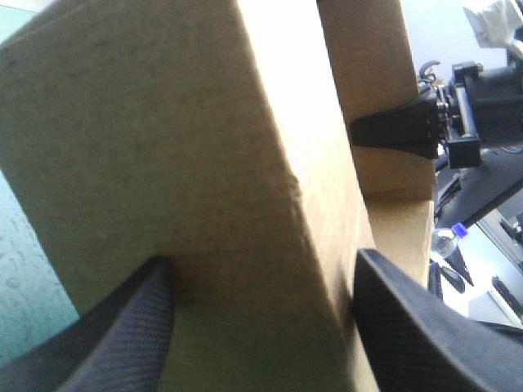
Are my finger tips less than 70 mm off from the box at (175, 128)? Return a boolean. Answer: True
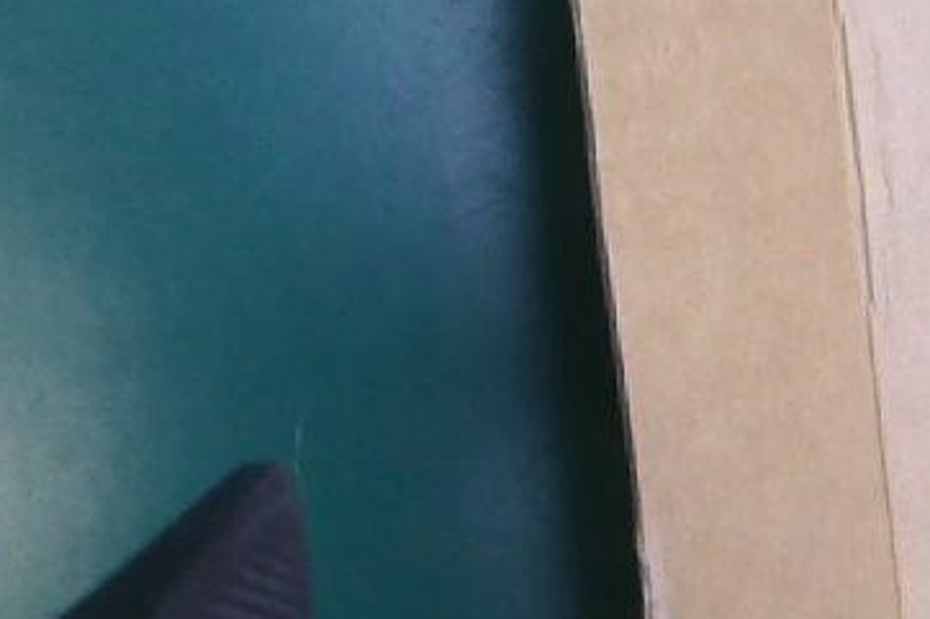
Are my finger tips less than 300 mm off from the teal-green cover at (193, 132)? Return a boolean. Answer: True
